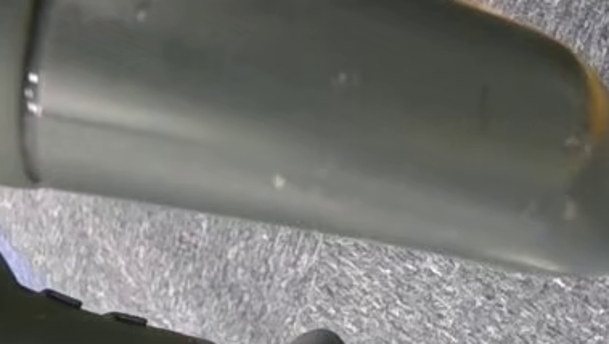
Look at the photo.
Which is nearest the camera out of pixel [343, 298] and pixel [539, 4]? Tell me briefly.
Pixel [539, 4].
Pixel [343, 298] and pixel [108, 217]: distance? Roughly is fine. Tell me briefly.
52 cm
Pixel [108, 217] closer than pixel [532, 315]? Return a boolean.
False
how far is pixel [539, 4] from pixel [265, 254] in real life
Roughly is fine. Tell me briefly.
approx 49 cm
